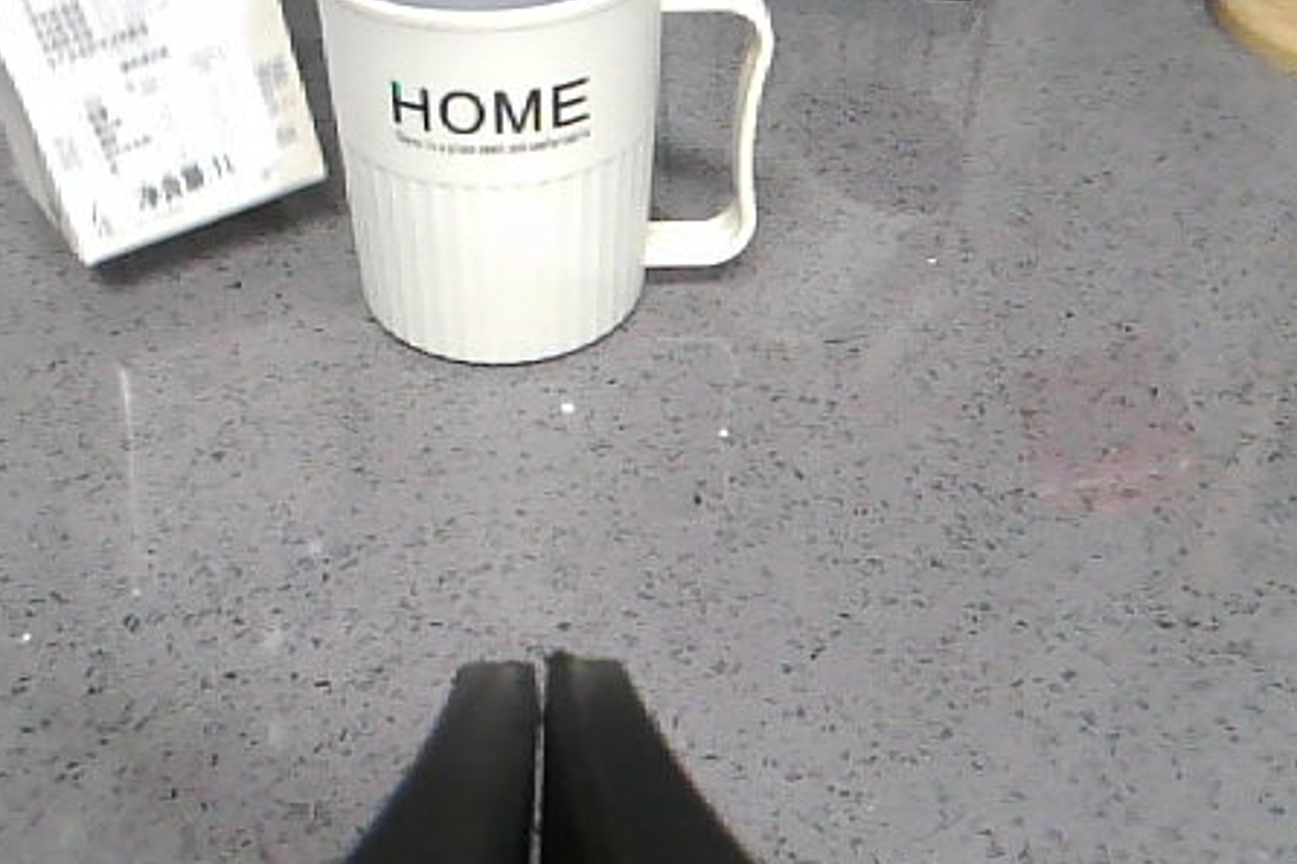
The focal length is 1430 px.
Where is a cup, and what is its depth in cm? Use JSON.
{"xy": [443, 112], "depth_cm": 32.0}
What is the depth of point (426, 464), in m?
0.339
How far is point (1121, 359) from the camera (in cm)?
36.5
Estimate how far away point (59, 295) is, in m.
0.398
